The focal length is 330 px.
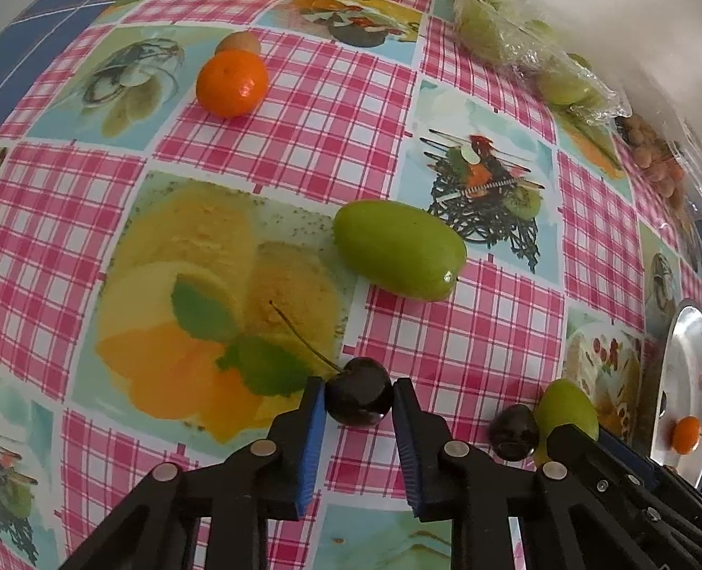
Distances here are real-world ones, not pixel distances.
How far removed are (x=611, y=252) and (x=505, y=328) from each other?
0.141 m

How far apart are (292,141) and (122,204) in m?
0.090

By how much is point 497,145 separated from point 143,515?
24.5 centimetres

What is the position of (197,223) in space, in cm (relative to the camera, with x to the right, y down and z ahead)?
(-6.8, -2.8, 13.2)

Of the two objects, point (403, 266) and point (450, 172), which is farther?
point (450, 172)

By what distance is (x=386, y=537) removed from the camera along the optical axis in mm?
116

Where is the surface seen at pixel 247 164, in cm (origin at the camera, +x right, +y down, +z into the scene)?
(-5.0, -5.8, 14.4)

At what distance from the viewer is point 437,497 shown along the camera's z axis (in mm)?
61

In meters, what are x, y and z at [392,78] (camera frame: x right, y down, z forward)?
(0.026, -0.133, 0.179)

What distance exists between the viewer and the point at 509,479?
0.064m

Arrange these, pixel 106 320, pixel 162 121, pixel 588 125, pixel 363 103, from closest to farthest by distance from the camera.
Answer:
1. pixel 106 320
2. pixel 162 121
3. pixel 363 103
4. pixel 588 125

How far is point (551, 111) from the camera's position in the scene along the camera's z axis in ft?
0.719

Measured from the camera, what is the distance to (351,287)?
0.465ft

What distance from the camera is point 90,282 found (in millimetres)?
113

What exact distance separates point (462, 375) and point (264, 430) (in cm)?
9.2

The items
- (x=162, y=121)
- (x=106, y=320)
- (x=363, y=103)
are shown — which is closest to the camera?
(x=106, y=320)

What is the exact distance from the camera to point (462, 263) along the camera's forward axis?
0.125 meters

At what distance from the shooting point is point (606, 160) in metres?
0.230

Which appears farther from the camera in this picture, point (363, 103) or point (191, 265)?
point (363, 103)

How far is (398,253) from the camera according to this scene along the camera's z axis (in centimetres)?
11.9

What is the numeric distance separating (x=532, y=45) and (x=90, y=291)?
317 mm

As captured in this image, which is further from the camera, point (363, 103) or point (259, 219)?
point (363, 103)

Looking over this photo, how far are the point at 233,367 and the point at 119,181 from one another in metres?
0.108
